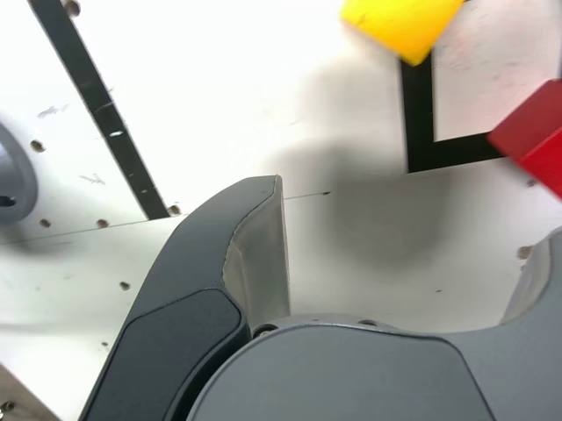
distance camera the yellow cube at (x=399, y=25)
approximately 13.9cm
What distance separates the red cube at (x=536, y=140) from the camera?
approximately 16.2cm
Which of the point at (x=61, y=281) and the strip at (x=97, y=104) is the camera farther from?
the point at (x=61, y=281)
